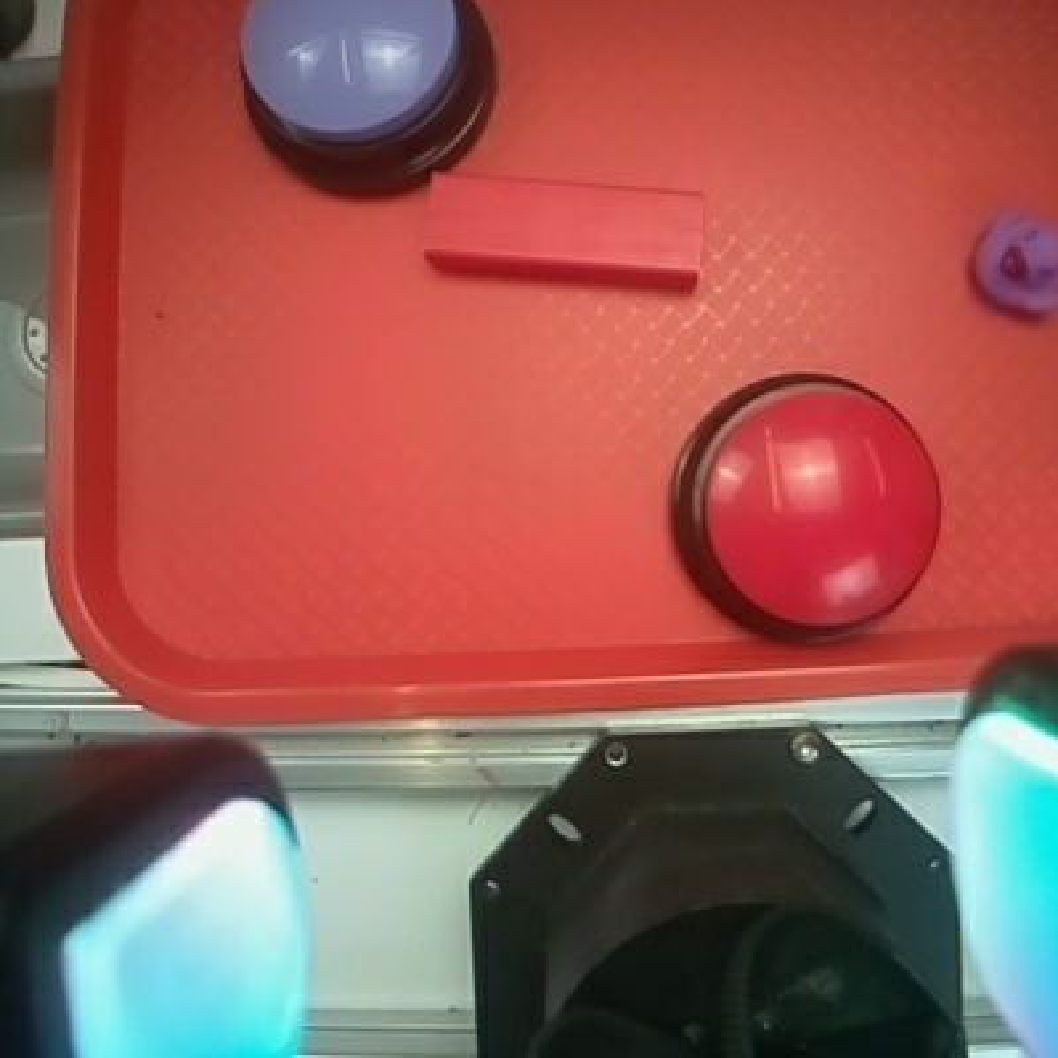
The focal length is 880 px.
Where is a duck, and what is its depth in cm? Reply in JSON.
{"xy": [1024, 266], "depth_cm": 29.2}
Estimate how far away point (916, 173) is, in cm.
30.7
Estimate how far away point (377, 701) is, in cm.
27.6
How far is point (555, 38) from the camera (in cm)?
30.7
